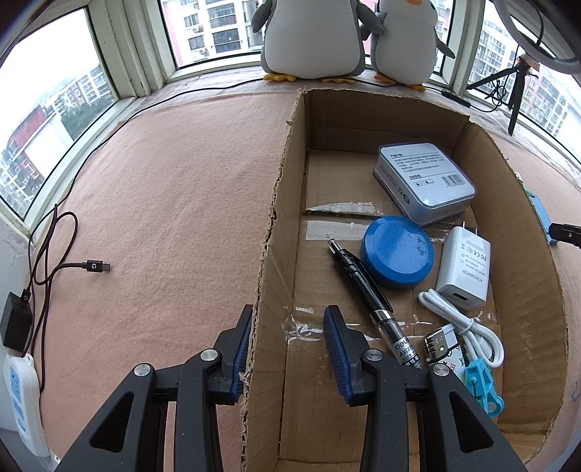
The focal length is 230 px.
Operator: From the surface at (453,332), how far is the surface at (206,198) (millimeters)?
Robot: 206
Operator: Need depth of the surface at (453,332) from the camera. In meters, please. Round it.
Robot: 0.10
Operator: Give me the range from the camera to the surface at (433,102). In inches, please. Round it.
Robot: 12
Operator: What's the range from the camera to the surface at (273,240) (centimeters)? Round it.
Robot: 9
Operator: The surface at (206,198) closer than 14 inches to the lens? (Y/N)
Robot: Y
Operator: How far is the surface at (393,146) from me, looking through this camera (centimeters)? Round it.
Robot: 16
